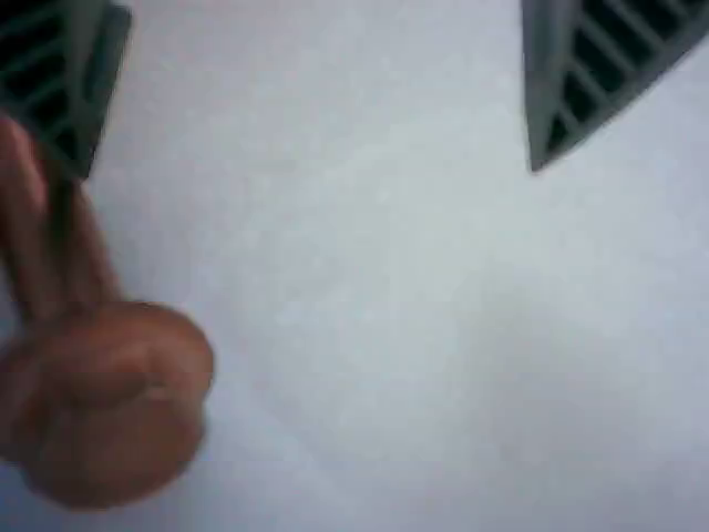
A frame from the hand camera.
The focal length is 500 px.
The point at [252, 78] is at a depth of 0.12 m.
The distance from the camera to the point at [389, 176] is 0.13 m.
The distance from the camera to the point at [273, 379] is 0.18 m.
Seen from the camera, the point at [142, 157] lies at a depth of 0.14 m.
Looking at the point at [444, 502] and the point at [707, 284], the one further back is the point at [444, 502].
